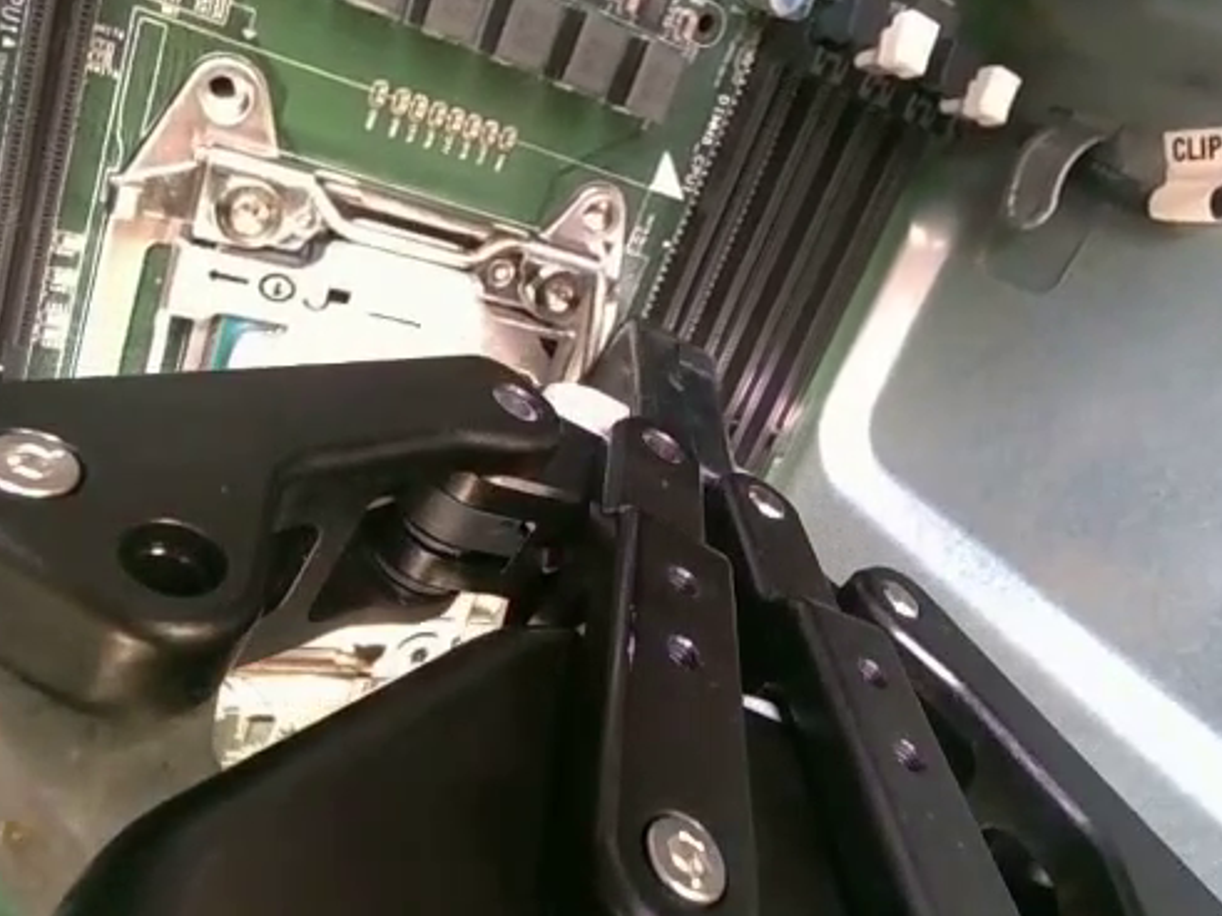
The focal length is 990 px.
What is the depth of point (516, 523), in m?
0.106
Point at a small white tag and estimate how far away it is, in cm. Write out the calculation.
Location: (1198, 155)
Edges: (1190, 130), (1190, 222)
Apparent span = 222 - 130 = 92 px
True span ≈ 1.3 cm
Distance from the camera = focal length × true span / apparent span = 990 × 1.3 / 92 = 14.0 cm
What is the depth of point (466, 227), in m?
0.142
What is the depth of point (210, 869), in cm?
5.5
